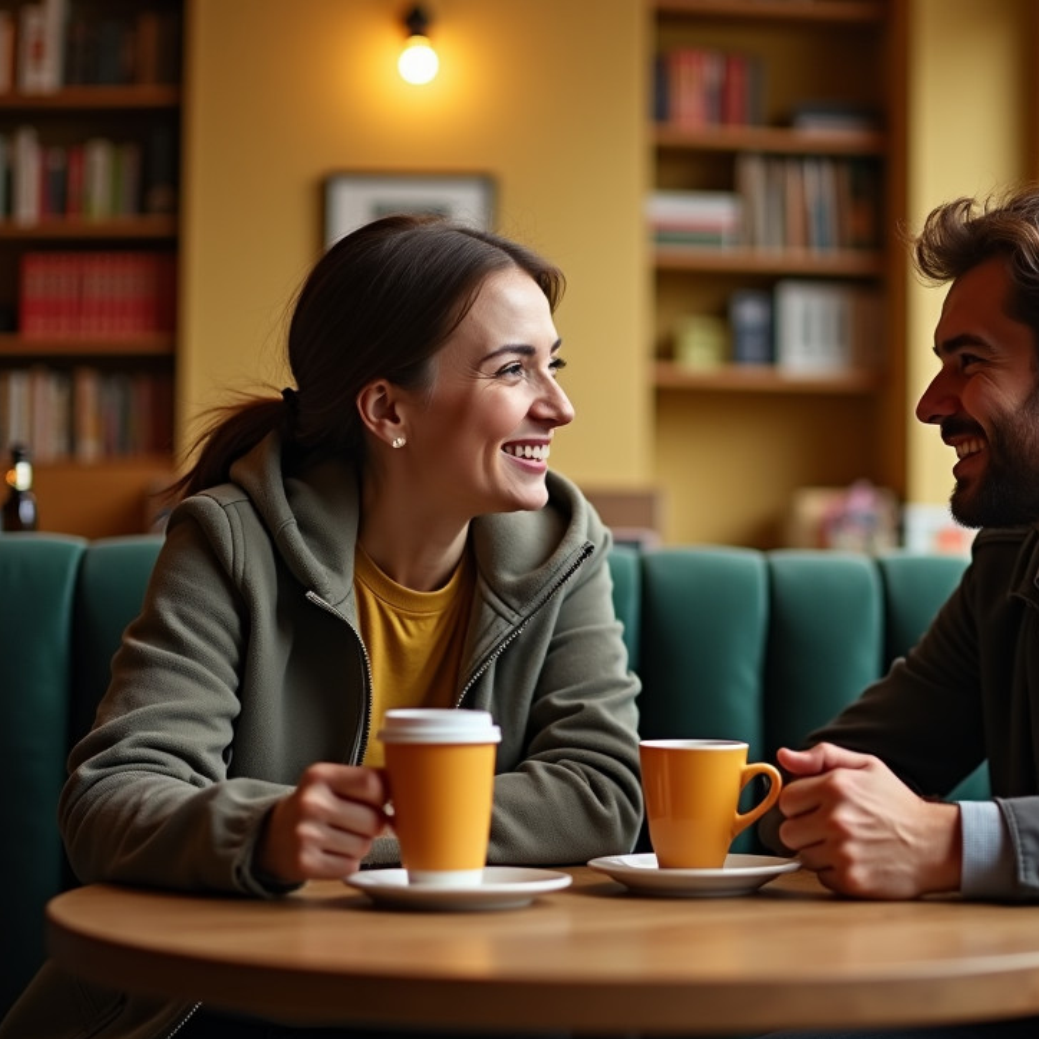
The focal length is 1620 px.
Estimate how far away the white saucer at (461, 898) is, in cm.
107.7
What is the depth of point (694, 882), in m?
1.171
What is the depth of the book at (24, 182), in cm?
528.1
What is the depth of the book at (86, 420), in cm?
528.1
